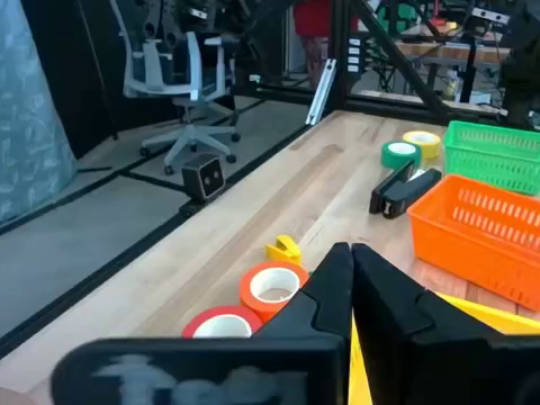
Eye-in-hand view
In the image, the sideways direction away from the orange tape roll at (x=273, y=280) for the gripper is right.
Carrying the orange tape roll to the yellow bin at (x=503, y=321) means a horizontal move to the right in the frame.
